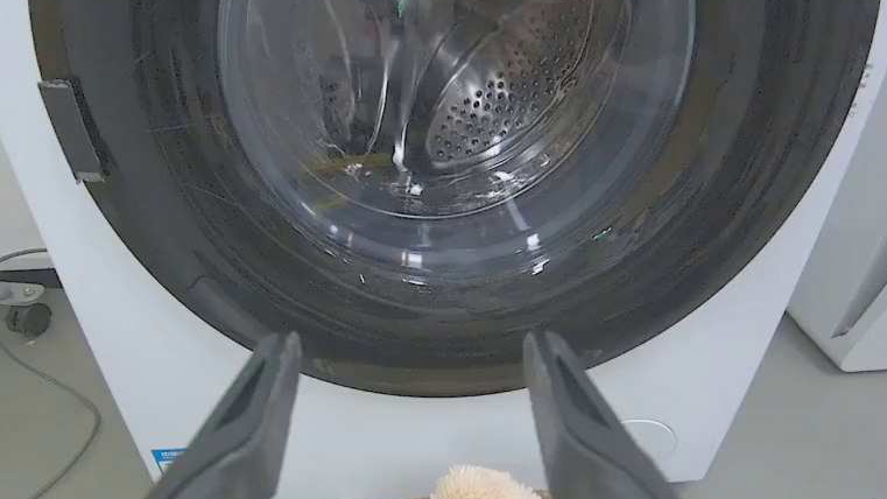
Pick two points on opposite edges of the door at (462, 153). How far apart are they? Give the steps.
Actual span ~ 46.2 cm
Edges: (97, 153), (826, 153)
Apparent span = 826 - 97 = 729 px
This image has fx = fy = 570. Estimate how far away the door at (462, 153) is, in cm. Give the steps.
Distance from the camera = focal length * actual span / apparent span = 570 * 46.2 / 729 = 36.1 cm
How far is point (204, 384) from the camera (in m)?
0.507
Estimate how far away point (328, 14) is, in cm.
36.5
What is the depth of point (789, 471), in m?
0.689
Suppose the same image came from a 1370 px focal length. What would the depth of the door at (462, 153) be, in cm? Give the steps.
Distance from the camera = focal length * actual span / apparent span = 1370 * 46.2 / 729 = 86.8 cm
